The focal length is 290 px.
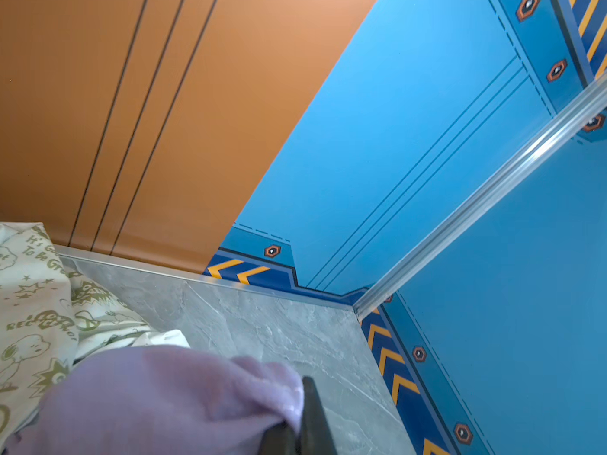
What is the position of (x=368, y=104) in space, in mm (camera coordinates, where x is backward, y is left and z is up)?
(-573, -127, 227)

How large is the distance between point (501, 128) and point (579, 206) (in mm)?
251

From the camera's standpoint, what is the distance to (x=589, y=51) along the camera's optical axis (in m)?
0.652

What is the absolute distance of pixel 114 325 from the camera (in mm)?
428

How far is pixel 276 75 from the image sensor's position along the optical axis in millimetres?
489

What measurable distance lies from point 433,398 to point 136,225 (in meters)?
0.876

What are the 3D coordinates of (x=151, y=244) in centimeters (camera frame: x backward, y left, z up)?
(-63.6, 33.5, -3.5)

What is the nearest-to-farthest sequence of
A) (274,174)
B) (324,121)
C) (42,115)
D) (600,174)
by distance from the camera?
(42,115) → (324,121) → (274,174) → (600,174)

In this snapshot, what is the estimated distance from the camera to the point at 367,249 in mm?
883

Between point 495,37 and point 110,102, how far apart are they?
2.277 feet

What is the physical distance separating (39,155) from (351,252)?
71.9 centimetres

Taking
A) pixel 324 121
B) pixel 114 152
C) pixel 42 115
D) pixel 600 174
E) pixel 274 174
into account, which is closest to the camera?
pixel 42 115

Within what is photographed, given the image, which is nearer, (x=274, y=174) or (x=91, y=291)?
(x=91, y=291)

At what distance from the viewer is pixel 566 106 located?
738 mm

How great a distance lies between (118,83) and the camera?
430 millimetres

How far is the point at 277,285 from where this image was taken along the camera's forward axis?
0.858m

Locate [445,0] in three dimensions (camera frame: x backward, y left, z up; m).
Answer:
(-0.493, -0.239, 0.357)

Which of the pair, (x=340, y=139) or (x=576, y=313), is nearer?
(x=340, y=139)

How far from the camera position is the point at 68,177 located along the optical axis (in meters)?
0.493

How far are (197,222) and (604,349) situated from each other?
891mm

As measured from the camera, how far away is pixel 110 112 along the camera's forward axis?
0.451 metres

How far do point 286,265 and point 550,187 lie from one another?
2.341 ft

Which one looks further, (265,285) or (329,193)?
(265,285)
